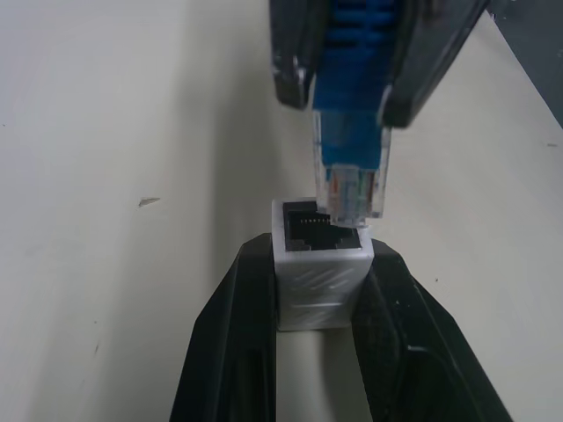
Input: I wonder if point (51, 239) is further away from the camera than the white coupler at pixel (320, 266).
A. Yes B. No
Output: A. Yes
